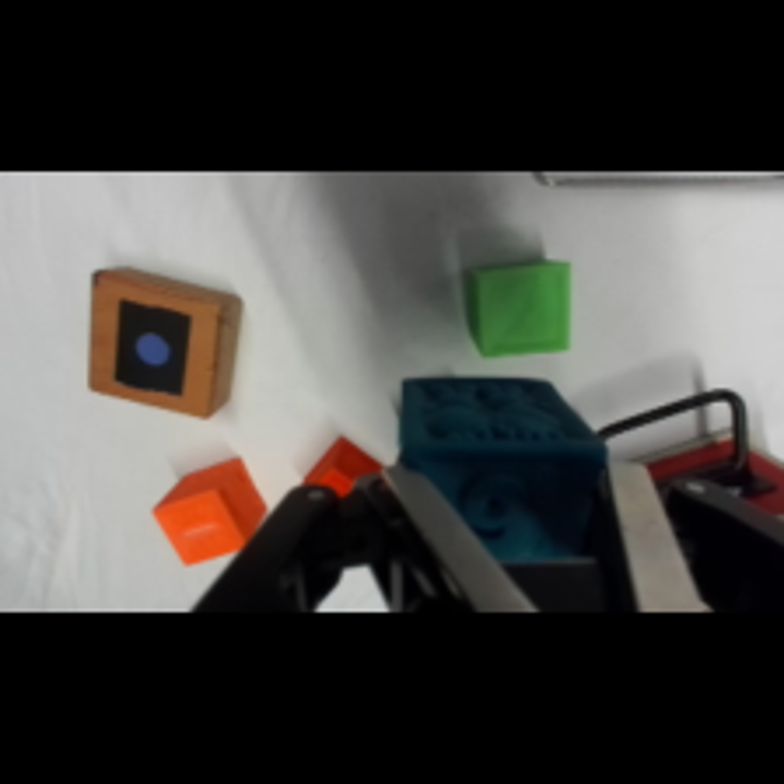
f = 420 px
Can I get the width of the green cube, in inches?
2.4 inches.
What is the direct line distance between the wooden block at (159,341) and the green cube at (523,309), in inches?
9.6 inches.
